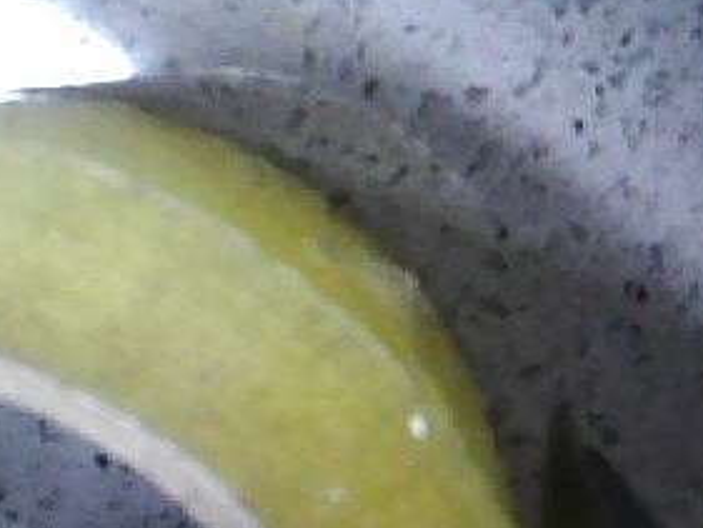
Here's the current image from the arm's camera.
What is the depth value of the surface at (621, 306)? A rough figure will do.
5 inches.
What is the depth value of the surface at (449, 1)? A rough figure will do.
5 inches.
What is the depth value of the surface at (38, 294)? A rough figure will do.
3 inches.
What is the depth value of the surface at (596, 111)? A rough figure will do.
5 inches.
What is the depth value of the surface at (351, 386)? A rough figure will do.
3 inches.
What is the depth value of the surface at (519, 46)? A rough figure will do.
5 inches.
